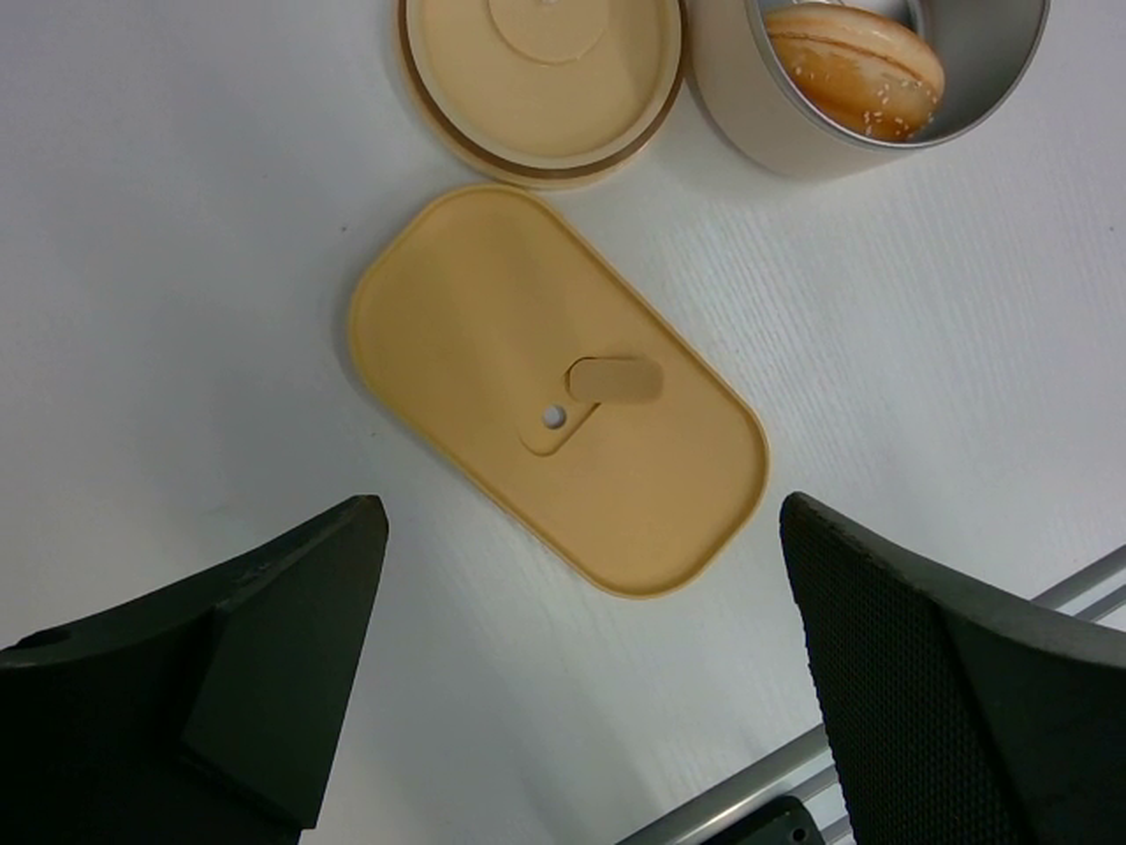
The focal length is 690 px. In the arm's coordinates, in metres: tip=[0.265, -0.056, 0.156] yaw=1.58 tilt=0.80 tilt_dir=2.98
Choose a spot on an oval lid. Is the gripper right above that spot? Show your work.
Oval lid: at (548, 405)
Going straight down, the gripper lands at: (521, 442)
Offset right in the image: about 0.011 m
Offset up in the image: about 0.015 m
Image right, in the arm's axes = (cos(yaw), sin(yaw)) = (cos(1.58), sin(1.58)) = (-0.009, 1.000)
Image up, in the arm's axes = (-sin(yaw), cos(yaw)) = (-1.000, -0.009)
Move = offset right * image right + offset up * image up = 0.011 * (-0.009, 1.000) + 0.015 * (-1.000, -0.009) = (-0.015, 0.011) m
Target = tip + move = (0.265, -0.056) + (-0.015, 0.011) = (0.250, -0.045) m
Length of the move = sqrt((-0.015)^2 + 0.011^2) = 0.019 m
Lined up (within 0.02 m)? 0.019 < 0.02, so yes
